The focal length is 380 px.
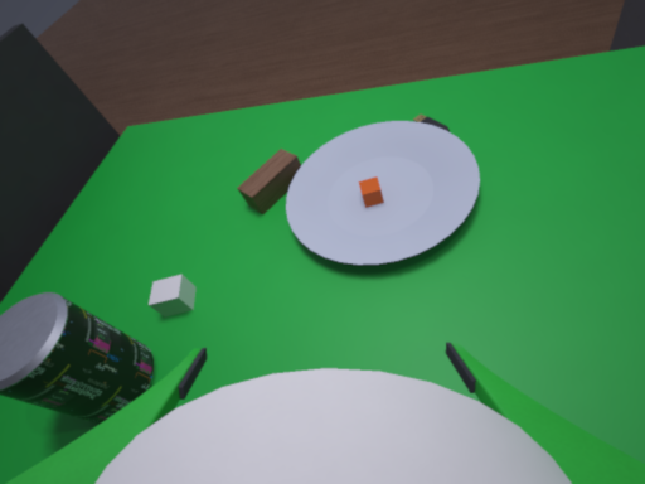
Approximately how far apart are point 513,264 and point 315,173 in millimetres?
224

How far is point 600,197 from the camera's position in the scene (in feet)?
1.068

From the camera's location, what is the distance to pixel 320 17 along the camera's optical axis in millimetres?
2519

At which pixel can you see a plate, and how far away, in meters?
(410, 182), 0.393 meters

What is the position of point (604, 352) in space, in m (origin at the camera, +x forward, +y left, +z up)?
(0.257, -0.191, -0.075)

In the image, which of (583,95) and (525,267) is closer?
(525,267)

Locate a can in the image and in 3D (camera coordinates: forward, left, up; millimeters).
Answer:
(69, 359), at (271, 180, -84)

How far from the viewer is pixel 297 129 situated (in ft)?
1.682

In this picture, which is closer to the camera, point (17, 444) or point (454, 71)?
point (17, 444)

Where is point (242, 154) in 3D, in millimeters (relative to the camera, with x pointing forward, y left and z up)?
(515, 109, 119)

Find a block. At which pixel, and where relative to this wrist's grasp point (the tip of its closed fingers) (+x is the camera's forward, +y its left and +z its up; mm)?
(371, 192), offset (249, -47, 84)

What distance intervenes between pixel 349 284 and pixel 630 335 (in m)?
0.206

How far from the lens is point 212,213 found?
460 mm

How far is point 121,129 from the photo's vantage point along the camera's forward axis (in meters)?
2.387

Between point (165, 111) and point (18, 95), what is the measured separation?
1.986 meters

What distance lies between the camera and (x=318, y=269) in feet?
1.202

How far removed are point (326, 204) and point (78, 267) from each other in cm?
32.3

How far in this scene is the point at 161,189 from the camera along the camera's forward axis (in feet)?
1.709

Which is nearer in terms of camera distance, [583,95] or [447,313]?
[447,313]

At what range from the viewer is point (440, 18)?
2069 mm

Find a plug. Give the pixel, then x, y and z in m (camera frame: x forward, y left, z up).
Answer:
(430, 121), at (0.431, -0.122, 0.137)
